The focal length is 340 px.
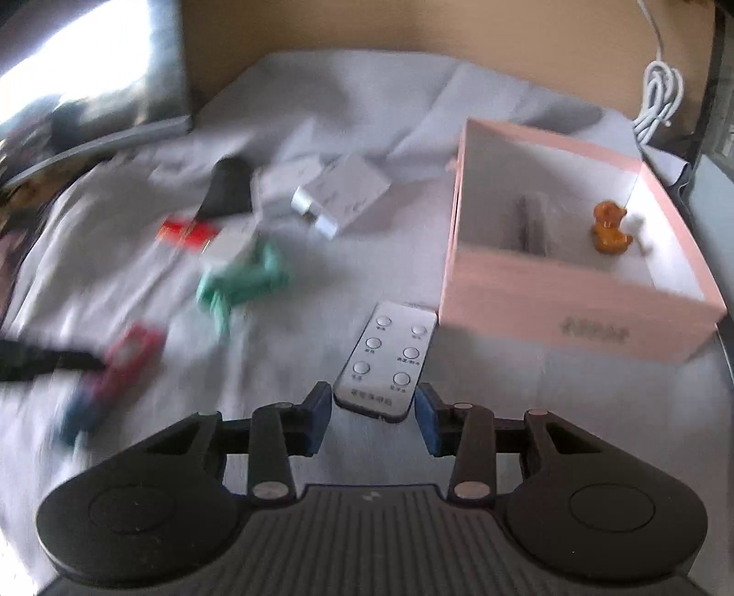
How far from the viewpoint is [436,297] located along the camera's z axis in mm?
231

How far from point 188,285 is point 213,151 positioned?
0.19 meters

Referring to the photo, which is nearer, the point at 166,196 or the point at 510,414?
the point at 510,414

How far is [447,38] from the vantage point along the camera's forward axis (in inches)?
10.99

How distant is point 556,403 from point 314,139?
320 mm

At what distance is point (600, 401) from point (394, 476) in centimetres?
13.4

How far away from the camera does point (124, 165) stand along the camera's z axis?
31.7 centimetres

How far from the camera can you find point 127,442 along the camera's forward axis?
0.16 m

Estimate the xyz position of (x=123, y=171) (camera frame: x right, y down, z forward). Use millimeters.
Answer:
(-305, -171, 312)

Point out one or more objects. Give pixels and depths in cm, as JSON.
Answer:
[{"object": "amber figurine", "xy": [608, 226], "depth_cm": 24.1}, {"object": "white remote", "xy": [388, 360], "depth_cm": 18.8}, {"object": "open pink box", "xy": [578, 284], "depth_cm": 15.6}]

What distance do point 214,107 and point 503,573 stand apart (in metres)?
0.49

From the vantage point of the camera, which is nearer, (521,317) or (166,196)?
(521,317)

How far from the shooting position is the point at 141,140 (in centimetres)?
30.6

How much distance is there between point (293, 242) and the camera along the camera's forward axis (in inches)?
10.68

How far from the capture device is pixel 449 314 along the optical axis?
20.3 centimetres

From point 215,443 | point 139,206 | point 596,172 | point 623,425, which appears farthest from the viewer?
point 139,206

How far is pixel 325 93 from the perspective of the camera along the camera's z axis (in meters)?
0.31

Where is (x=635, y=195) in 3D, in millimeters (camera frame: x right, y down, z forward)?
(274, -118, 259)
